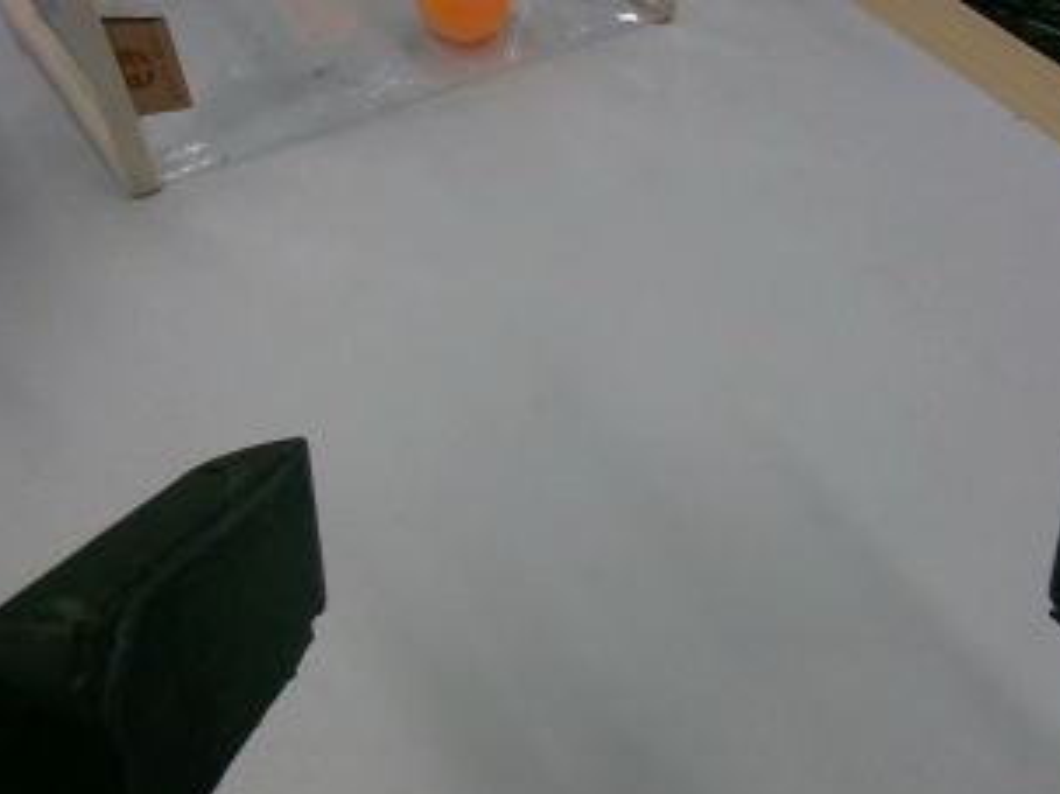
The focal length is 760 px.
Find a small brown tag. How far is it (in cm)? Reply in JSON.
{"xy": [141, 40], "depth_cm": 23.8}
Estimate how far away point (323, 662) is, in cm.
19.3
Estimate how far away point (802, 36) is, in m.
0.368
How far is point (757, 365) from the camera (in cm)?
25.8
